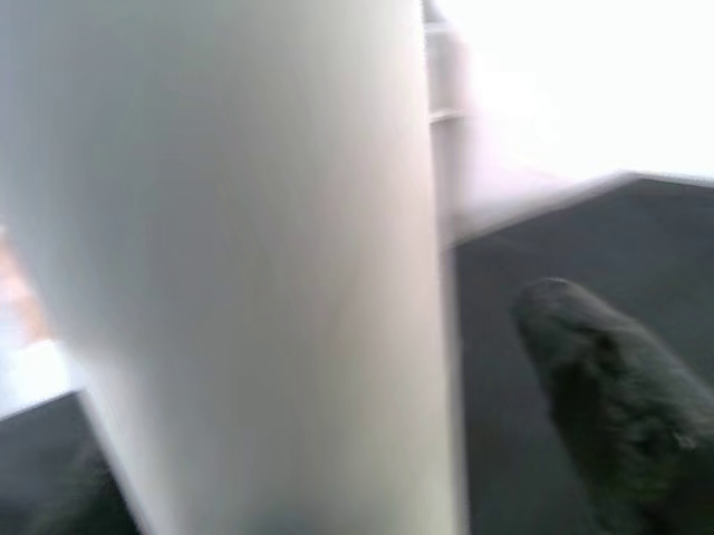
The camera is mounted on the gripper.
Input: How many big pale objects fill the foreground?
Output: There is one big pale object in the foreground.
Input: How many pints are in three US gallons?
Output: There are 24 US pints in three US gallons.
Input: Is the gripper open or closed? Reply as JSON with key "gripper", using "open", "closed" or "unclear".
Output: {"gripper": "unclear"}
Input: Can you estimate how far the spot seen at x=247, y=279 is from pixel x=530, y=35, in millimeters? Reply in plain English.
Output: Pixel x=530, y=35 and the spot seen at x=247, y=279 are 722 mm apart.
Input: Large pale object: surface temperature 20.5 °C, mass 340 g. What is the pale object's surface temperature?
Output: The pale object's surface temperature is 20.5 °C.
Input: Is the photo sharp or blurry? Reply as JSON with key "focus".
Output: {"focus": "blurry"}
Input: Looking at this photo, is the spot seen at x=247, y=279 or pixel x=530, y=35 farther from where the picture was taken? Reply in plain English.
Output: In this photo, of the spot seen at x=247, y=279 and pixel x=530, y=35, the more distant one is pixel x=530, y=35.
